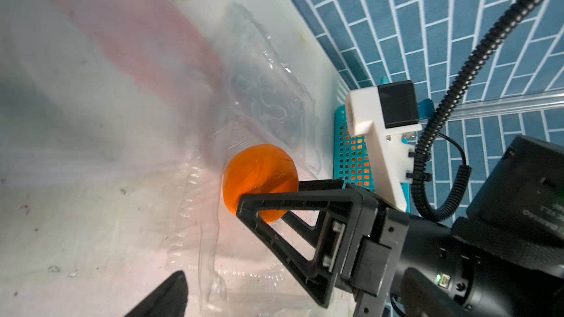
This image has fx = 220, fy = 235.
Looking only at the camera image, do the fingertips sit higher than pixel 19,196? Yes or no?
no
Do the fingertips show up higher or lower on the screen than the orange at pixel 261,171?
lower
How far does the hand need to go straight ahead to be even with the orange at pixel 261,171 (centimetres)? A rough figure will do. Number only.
7
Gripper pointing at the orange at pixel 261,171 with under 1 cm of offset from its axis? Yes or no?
no
